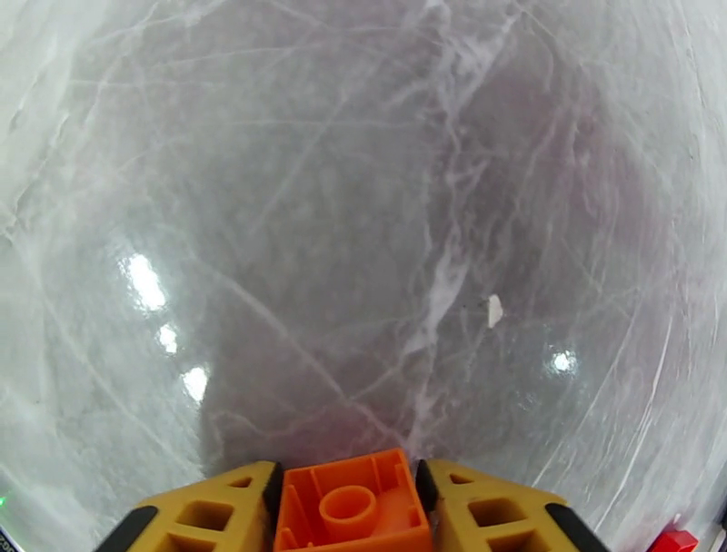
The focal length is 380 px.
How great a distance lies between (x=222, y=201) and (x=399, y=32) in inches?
2.32

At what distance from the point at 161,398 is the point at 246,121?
0.07 metres

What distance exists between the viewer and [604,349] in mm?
95

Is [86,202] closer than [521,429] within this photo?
Yes

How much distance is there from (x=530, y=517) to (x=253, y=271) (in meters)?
0.08

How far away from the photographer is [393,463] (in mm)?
86

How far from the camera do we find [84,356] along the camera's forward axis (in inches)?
3.15

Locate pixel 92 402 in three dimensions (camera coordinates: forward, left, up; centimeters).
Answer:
(8.2, 7.2, -3.2)

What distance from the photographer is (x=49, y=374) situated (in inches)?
3.13

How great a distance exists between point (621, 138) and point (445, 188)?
0.213 feet

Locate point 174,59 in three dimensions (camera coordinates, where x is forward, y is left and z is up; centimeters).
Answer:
(7.1, 4.3, 5.6)

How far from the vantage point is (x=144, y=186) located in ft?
0.25

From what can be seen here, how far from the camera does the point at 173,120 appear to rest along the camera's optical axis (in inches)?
2.92

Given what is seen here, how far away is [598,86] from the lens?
82 millimetres

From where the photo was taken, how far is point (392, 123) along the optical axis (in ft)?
0.26
